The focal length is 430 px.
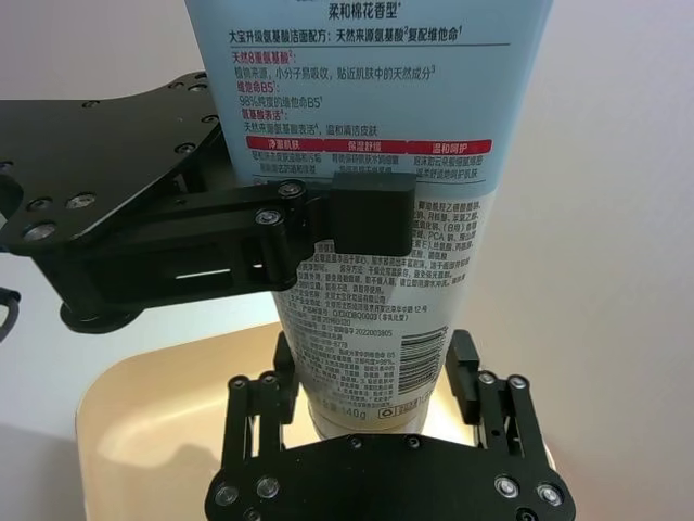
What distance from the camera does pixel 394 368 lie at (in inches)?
5.10

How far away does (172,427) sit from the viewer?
1.250 feet

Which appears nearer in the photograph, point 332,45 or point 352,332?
point 332,45

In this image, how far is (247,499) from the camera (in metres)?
0.106

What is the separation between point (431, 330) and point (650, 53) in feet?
0.973

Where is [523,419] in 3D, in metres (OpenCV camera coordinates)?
(0.056, 0.051, 0.136)

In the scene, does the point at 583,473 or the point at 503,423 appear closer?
the point at 503,423

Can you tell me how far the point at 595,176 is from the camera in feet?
1.077

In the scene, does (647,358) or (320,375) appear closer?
(320,375)

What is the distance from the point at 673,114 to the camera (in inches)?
11.14

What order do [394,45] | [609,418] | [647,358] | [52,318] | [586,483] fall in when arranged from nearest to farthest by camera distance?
[394,45] → [647,358] → [609,418] → [586,483] → [52,318]

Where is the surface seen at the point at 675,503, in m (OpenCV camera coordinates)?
(0.239, 0.178, 0.310)

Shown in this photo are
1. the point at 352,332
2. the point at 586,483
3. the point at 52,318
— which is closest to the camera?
the point at 352,332

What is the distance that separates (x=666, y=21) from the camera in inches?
11.04

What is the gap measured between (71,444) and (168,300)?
1.133ft

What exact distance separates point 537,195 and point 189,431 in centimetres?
37.3

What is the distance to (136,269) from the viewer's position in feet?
0.276

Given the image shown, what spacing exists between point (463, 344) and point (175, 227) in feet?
0.391

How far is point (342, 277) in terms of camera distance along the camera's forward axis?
0.364 feet

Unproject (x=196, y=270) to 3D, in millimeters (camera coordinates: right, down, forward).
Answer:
(-31, 2, 86)

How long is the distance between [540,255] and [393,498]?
31.8 centimetres

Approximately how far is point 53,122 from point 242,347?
1.065 feet

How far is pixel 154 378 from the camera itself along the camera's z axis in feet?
1.198
